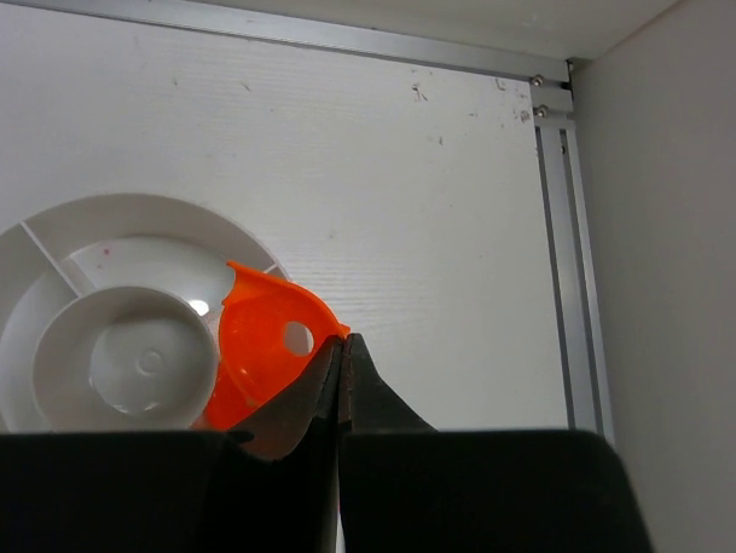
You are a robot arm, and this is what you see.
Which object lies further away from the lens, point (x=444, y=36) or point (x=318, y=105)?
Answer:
point (x=444, y=36)
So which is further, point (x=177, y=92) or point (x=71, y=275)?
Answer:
point (x=177, y=92)
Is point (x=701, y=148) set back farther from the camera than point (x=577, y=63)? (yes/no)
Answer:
no
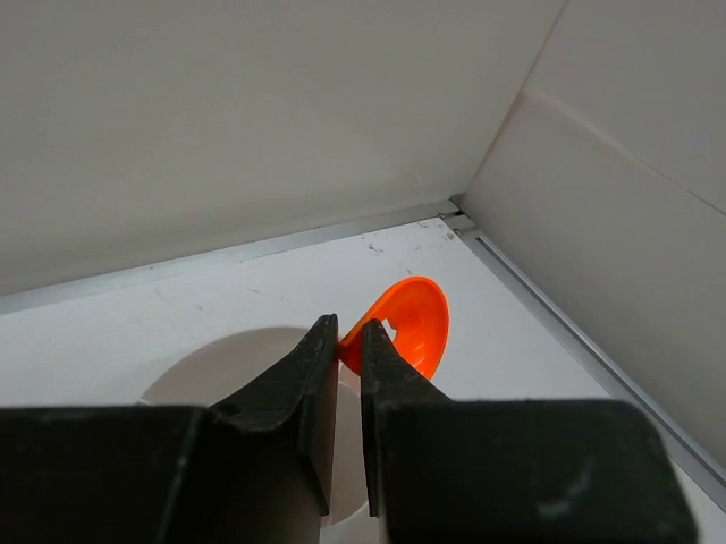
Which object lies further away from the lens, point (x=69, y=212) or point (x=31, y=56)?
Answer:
point (x=69, y=212)
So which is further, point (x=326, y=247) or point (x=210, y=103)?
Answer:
point (x=326, y=247)
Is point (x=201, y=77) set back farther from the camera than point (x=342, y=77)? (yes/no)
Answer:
no
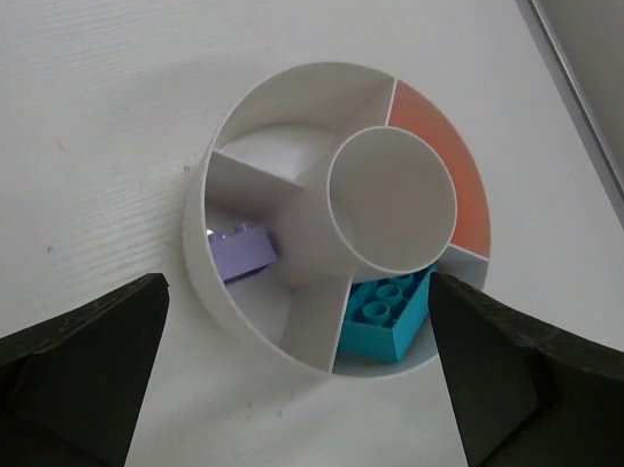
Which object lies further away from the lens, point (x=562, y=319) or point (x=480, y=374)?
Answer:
point (x=562, y=319)
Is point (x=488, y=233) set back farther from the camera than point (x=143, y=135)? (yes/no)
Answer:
no
